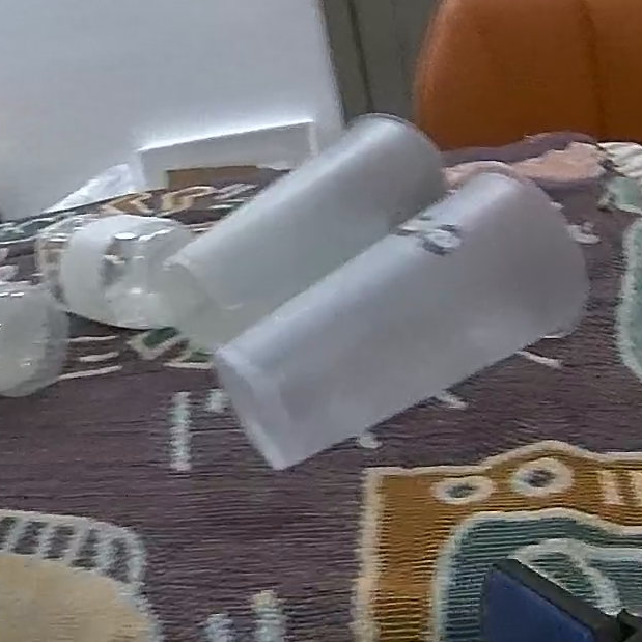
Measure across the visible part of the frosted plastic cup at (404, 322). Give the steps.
Real size ≈ 6.5 cm
Edges: (368, 250), (439, 392)
Apparent size = √((439 − 368)² + (392 − 250)²) = 159 px
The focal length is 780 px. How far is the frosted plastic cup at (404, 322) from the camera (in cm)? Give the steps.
Distance from the camera = focal length × real size / apparent size = 780 × 6.5 / 159 = 31.9 cm
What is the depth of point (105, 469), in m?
0.335
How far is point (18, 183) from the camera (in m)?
2.037
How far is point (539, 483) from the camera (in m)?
0.253
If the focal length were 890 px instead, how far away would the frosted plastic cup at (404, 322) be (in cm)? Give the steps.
Distance from the camera = focal length × real size / apparent size = 890 × 6.5 / 159 = 36.4 cm
